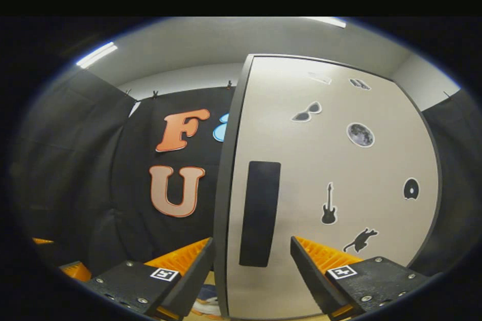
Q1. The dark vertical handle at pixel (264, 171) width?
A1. Probably around 3.8 cm.

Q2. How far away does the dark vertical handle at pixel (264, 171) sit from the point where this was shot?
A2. The depth is 19.6 cm.

